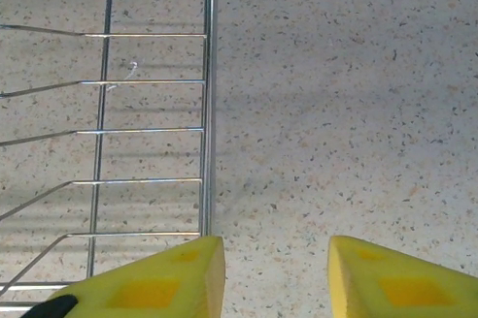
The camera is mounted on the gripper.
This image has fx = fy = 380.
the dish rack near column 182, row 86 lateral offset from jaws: left 0.06m
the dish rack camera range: 0.26m
